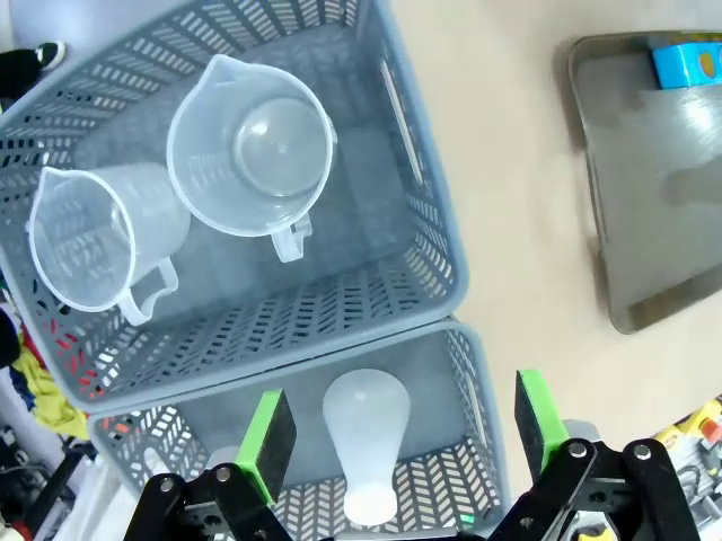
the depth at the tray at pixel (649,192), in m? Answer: 0.333 metres
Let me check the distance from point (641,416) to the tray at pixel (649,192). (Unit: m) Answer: 0.296 metres
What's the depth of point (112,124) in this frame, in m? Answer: 0.298 metres
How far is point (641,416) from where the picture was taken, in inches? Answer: 16.9 inches
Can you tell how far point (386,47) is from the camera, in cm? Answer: 20.0 centimetres
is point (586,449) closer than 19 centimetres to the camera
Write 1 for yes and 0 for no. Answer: 1
